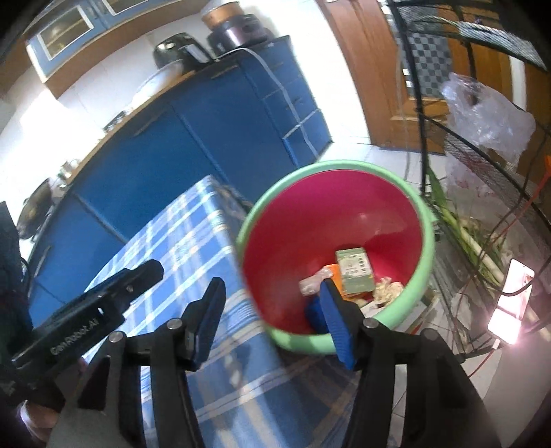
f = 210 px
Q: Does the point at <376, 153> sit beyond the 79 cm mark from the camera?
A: Yes.
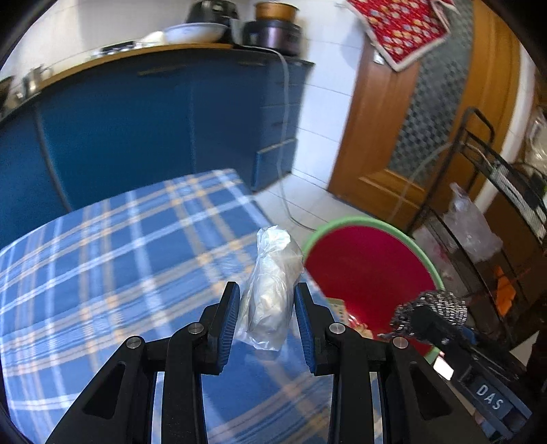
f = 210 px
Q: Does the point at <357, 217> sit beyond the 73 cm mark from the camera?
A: No.
